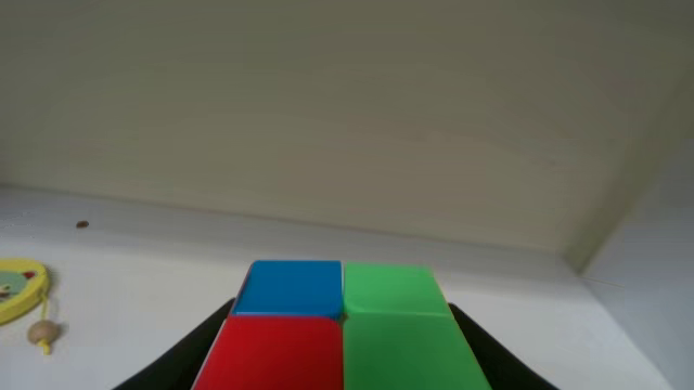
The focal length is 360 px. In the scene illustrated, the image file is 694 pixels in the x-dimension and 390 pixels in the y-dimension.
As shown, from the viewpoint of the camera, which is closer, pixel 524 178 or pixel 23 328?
pixel 23 328

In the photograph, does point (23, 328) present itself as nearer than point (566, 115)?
Yes

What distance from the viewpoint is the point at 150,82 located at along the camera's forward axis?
0.948ft

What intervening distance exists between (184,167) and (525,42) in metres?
0.32

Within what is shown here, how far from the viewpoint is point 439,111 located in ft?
1.04

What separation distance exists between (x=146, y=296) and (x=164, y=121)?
0.487 feet

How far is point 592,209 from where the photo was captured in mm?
380

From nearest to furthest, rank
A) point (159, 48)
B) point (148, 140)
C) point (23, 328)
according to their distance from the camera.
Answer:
1. point (23, 328)
2. point (159, 48)
3. point (148, 140)

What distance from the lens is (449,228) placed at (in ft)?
1.25

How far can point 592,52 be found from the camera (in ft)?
0.99

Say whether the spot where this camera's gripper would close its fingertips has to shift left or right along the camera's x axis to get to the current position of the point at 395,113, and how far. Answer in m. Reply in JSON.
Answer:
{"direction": "right", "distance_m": 0.044}

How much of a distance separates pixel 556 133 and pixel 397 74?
167 millimetres

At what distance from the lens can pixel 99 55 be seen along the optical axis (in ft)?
0.91

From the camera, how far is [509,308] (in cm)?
30.9

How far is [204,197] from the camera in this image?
34.0 cm

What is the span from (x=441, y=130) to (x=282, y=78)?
5.86 inches

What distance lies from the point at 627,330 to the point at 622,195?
5.34 inches

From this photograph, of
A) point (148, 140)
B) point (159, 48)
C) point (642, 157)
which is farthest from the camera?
point (642, 157)

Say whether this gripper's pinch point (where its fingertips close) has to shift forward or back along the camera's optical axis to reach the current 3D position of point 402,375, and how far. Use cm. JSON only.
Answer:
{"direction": "back", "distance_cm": 4.3}

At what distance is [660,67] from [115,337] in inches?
18.62

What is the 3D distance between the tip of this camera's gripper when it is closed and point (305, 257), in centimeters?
21.6

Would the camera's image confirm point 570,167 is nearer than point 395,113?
No

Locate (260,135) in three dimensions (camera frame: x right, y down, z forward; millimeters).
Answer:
(-75, -56, 315)

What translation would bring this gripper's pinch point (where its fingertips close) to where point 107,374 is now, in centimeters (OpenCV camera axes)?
(-13.2, 6.8, 9.7)

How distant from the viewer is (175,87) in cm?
29.2

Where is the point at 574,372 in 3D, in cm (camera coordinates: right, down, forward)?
(17.0, 12.9, 26.2)

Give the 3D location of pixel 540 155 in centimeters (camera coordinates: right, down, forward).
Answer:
(19.2, -4.2, 34.7)
